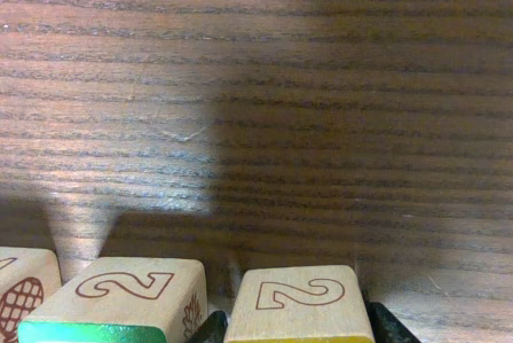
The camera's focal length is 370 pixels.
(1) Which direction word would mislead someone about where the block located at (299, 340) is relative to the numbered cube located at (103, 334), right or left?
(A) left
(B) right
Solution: A
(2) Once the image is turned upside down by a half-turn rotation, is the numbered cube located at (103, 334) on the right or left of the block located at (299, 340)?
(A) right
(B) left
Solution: A
